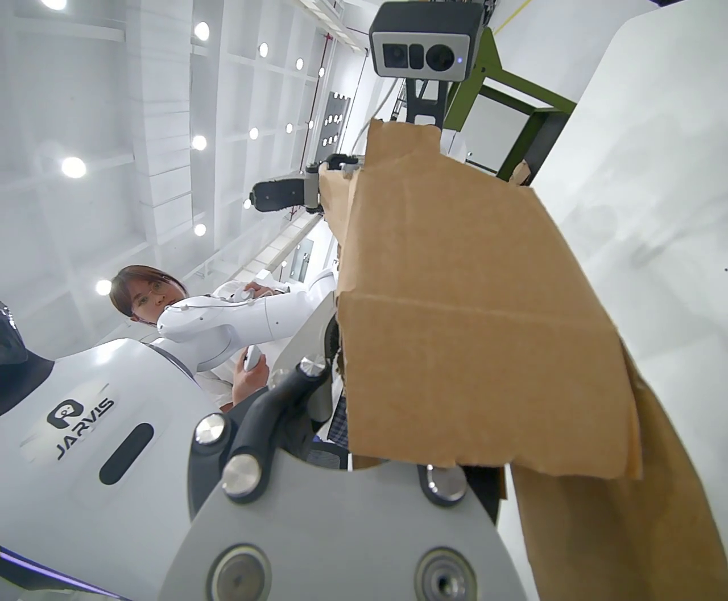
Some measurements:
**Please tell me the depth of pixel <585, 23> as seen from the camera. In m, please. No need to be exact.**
1.31 m

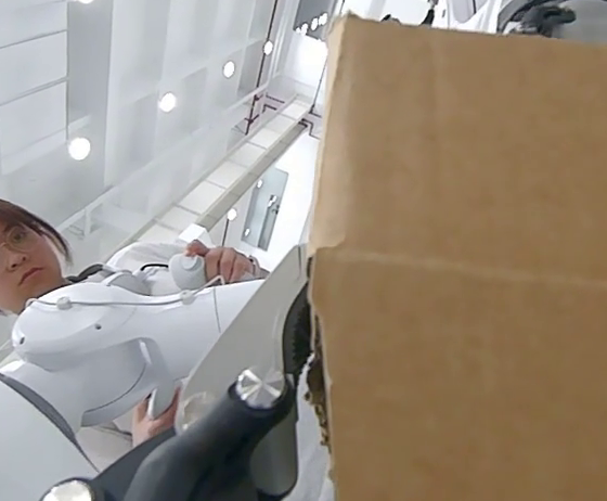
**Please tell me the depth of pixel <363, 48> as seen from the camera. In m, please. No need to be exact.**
0.10 m

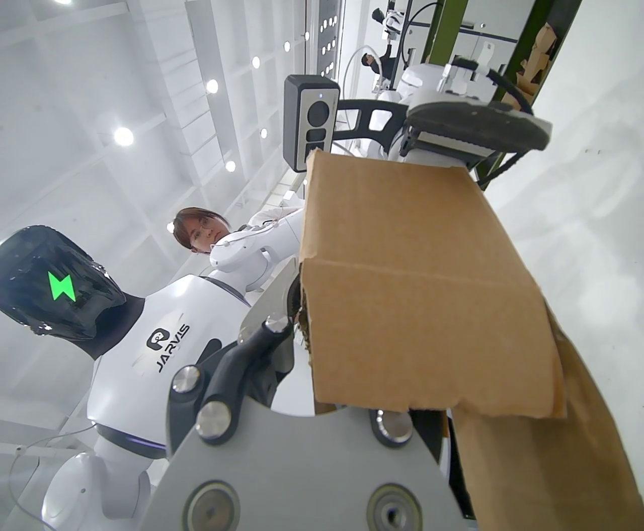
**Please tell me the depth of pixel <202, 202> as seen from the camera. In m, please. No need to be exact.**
4.38 m

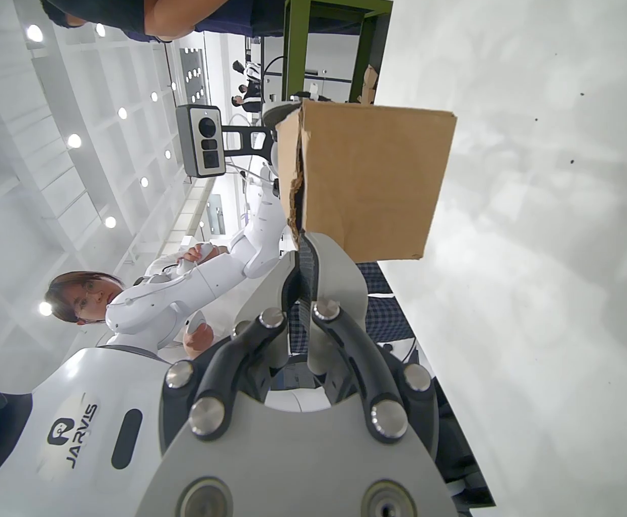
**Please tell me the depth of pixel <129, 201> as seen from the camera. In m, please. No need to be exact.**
4.39 m

